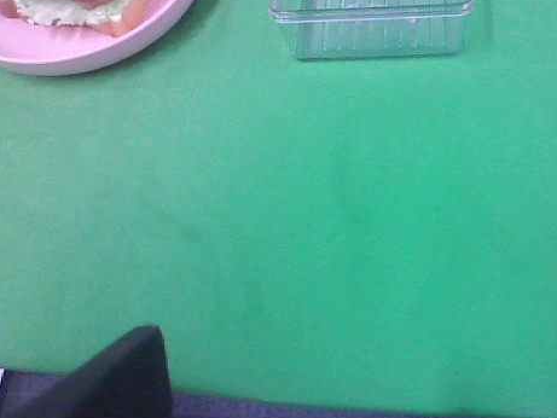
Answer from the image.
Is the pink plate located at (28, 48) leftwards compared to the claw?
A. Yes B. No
A
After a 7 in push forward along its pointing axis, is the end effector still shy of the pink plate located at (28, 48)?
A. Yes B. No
A
